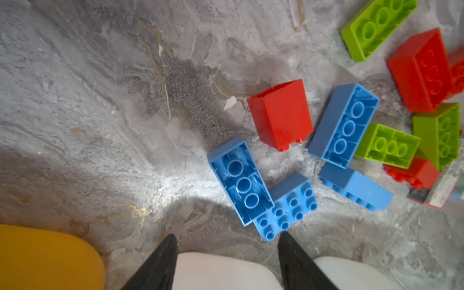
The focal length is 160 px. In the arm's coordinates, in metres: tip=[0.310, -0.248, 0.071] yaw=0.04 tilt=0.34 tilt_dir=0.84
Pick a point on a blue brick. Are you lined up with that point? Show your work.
Blue brick: pixel (231, 160)
Where the gripper would land: (209, 193)
Offset right in the picture ≈ 0.014 m
Offset up in the picture ≈ 0.034 m
Picture right, in the arm's axes = (cos(yaw), sin(yaw)) = (cos(0.04), sin(0.04)) = (0.999, 0.040)
Picture up, in the arm's axes = (-sin(yaw), cos(yaw)) = (-0.040, 0.999)
Move = offset right × picture right + offset up × picture up = 0.014 × (0.999, 0.040) + 0.034 × (-0.040, 0.999) = (0.013, 0.035) m
Goal = tip + move = (0.310, -0.248) + (0.013, 0.035) = (0.323, -0.213) m
Length of the move = √(0.013² + 0.035²) = 0.037 m
Lined up (within 0.02 m)? 0.037 ≥ 0.02, so no
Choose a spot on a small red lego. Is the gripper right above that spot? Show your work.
Small red lego: pixel (418, 171)
Where the gripper would land: (209, 193)
Offset right in the picture ≈ 0.210 m
Offset up in the picture ≈ 0.014 m
Picture right, in the arm's axes = (cos(yaw), sin(yaw)) = (cos(0.04), sin(0.04)) = (0.999, 0.040)
Picture up, in the arm's axes = (-sin(yaw), cos(yaw)) = (-0.040, 0.999)
Move = offset right × picture right + offset up × picture up = 0.210 × (0.999, 0.040) + 0.014 × (-0.040, 0.999) = (0.209, 0.022) m
Goal = tip + move = (0.310, -0.248) + (0.209, 0.022) = (0.519, -0.226) m
Length of the move = √(0.209² + 0.022²) = 0.210 m
Lined up (within 0.02 m)? 0.210 ≥ 0.02, so no
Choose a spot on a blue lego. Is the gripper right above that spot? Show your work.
Blue lego: pixel (351, 107)
Where the gripper would land: (209, 193)
Offset right in the picture ≈ 0.120 m
Offset up in the picture ≈ 0.073 m
Picture right, in the arm's axes = (cos(yaw), sin(yaw)) = (cos(0.04), sin(0.04)) = (0.999, 0.040)
Picture up, in the arm's axes = (-sin(yaw), cos(yaw)) = (-0.040, 0.999)
Move = offset right × picture right + offset up × picture up = 0.120 × (0.999, 0.040) + 0.073 × (-0.040, 0.999) = (0.117, 0.078) m
Goal = tip + move = (0.310, -0.248) + (0.117, 0.078) = (0.427, -0.170) m
Length of the move = √(0.117² + 0.078²) = 0.141 m
Lined up (within 0.02 m)? 0.141 ≥ 0.02, so no
